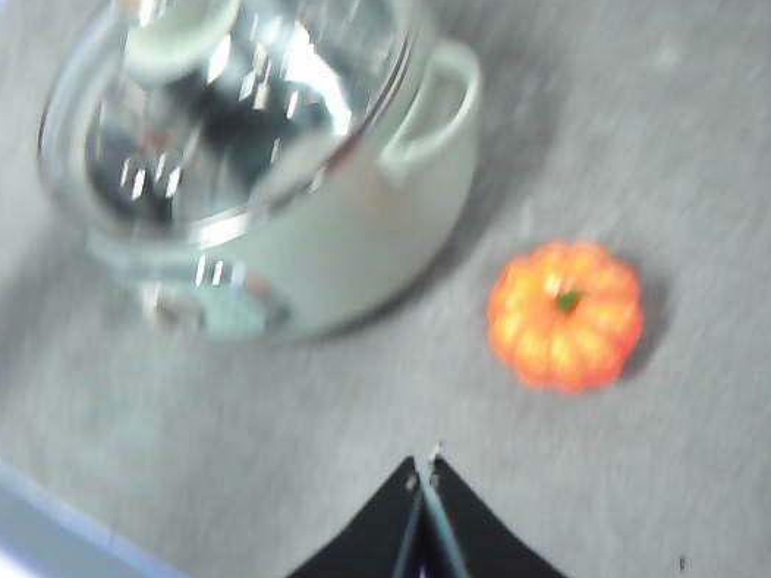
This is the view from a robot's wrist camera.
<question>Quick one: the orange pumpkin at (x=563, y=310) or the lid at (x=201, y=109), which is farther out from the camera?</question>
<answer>lid</answer>
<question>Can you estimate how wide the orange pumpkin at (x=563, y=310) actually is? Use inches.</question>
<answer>3.2</answer>
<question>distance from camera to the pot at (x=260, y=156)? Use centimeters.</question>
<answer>49.8</answer>
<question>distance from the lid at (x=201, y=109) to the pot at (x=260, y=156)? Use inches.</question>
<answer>2.0</answer>
